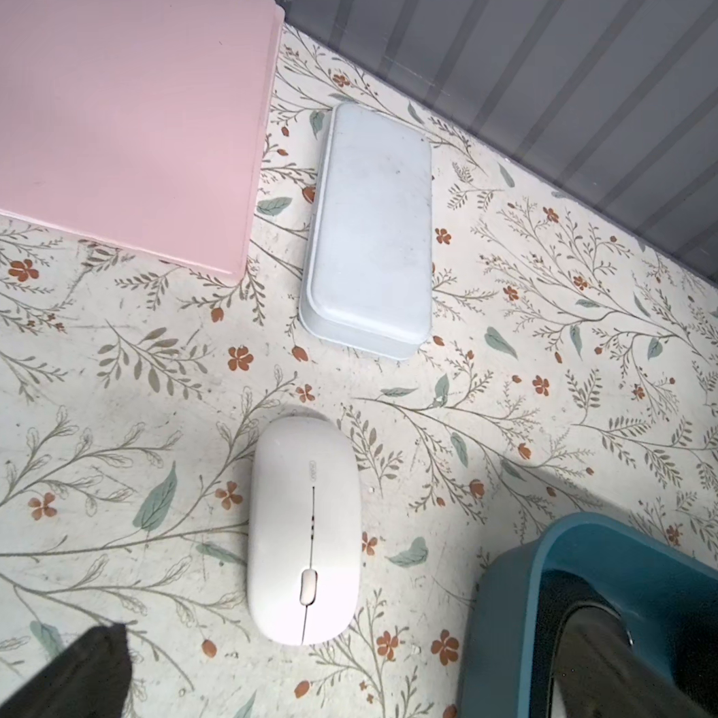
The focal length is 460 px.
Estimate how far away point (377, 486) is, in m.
0.283
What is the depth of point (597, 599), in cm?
27.0
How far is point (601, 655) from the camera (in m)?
0.081
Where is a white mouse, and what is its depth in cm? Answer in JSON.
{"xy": [303, 531], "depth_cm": 22.7}
